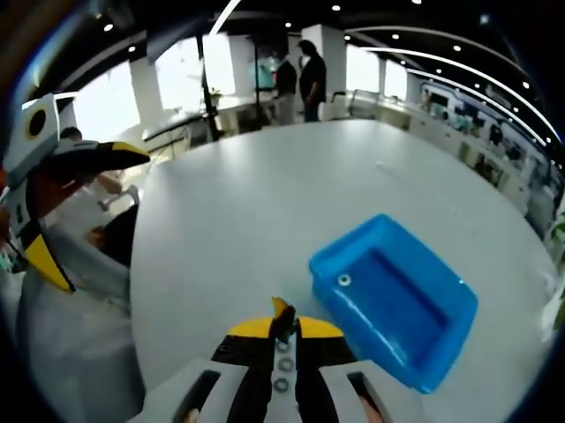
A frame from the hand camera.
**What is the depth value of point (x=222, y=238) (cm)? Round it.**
Its depth is about 27 centimetres.

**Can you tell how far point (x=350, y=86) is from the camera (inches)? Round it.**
The depth is 122 inches.

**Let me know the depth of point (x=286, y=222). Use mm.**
Somewhere near 288 millimetres.

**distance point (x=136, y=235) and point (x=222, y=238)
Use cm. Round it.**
Around 20 centimetres.

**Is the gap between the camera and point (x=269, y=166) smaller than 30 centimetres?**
No

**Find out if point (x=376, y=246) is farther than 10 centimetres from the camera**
Yes

